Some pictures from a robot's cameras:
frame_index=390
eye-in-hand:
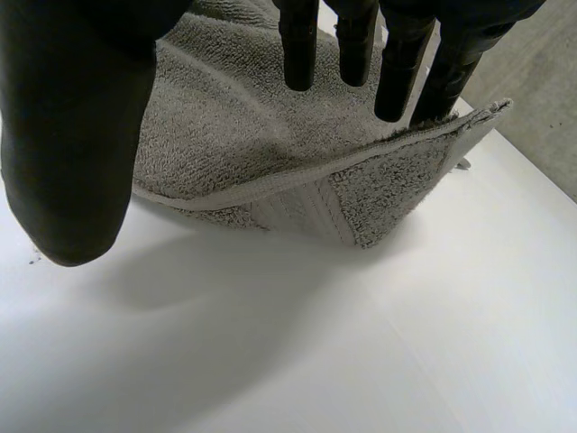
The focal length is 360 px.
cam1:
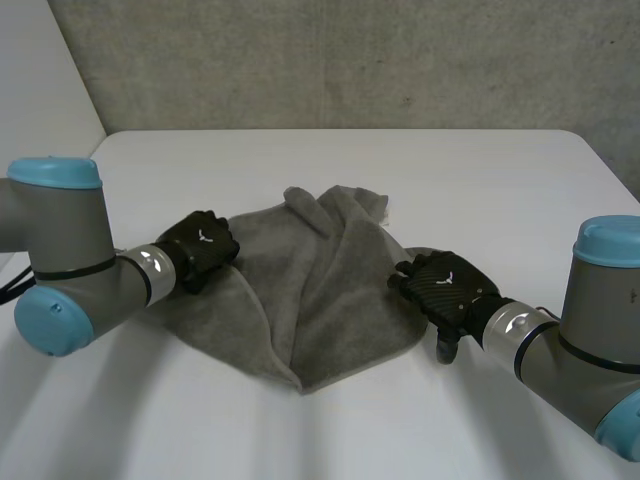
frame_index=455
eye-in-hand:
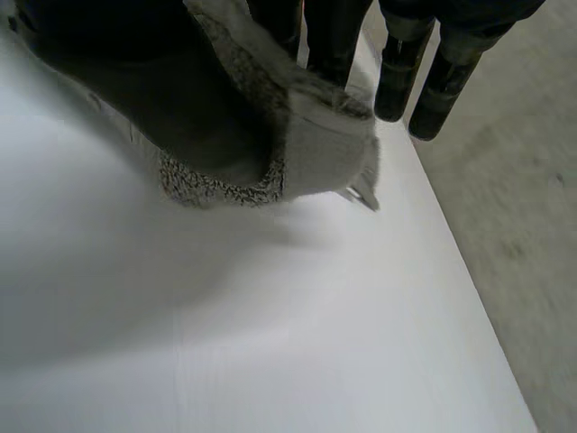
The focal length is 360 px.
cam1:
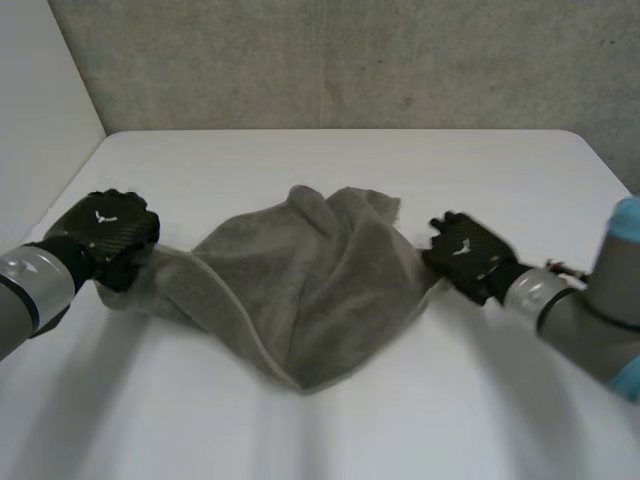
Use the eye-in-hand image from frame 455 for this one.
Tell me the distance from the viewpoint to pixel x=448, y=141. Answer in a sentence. Pixel x=448, y=141 sits about 620 millimetres away.
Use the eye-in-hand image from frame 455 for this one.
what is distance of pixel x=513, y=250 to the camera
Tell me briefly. Looks like 535 millimetres.
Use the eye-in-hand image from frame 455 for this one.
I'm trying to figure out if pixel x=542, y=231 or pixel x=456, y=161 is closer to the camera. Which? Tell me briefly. Closer: pixel x=542, y=231
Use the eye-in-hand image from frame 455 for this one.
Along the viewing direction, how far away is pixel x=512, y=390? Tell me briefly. 483 millimetres or so.
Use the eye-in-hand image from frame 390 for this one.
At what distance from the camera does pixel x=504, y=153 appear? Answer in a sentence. It's about 536 millimetres away.
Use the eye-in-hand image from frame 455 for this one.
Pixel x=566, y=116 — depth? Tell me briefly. Somewhere near 513 millimetres.
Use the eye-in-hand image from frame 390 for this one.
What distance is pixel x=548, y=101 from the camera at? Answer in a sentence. The camera is 556 millimetres from pixel x=548, y=101.
